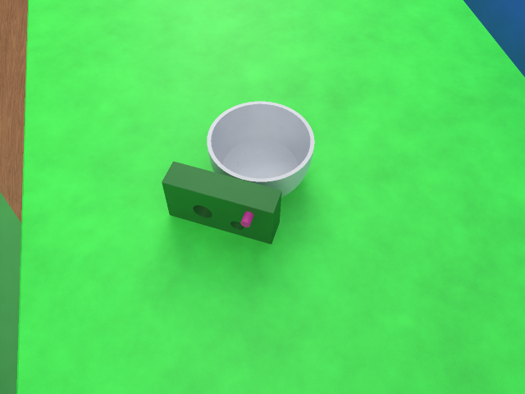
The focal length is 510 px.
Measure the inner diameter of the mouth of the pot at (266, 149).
0.104 m
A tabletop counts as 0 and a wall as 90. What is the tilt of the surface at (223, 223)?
90 deg
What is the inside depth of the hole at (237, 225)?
0.006 m
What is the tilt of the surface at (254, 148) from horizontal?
0 deg
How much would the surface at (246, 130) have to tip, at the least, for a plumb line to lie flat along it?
18 deg
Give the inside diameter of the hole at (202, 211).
0.020 m
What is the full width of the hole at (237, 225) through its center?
0.014 m
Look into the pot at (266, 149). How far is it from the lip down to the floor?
0.048 m
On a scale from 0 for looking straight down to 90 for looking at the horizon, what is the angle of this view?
36 deg
